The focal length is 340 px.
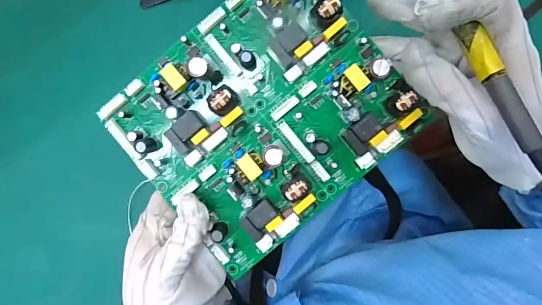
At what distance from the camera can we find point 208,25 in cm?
24.8

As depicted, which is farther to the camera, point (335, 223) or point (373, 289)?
point (335, 223)

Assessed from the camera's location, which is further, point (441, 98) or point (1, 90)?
point (1, 90)

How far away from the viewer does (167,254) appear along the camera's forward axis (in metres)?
0.234

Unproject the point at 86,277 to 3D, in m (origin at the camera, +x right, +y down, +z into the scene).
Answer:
(-0.224, 0.150, 0.423)

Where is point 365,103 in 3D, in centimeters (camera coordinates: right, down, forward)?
(7.0, -3.7, 25.5)

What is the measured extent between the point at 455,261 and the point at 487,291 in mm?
32

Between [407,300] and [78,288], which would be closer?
[407,300]

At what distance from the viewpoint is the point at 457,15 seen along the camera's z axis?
0.633 feet

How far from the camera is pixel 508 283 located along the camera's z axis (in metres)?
0.214

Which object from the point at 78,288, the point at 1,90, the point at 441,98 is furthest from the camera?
the point at 78,288

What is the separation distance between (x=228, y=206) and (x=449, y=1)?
0.197 m

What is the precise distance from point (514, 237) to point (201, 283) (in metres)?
0.219

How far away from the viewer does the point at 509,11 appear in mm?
191

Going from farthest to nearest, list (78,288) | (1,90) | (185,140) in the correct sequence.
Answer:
(78,288) > (1,90) > (185,140)

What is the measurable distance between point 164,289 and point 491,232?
232 mm

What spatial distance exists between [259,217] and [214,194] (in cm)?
4.0

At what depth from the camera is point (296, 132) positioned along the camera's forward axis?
256 mm

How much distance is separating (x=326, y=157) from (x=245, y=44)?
10.4 centimetres

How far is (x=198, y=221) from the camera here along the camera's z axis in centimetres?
24.3

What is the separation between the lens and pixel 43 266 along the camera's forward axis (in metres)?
0.385

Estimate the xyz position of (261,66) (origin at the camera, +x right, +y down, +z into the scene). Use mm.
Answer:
(-8, -65, 256)

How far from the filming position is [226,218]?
0.265 metres
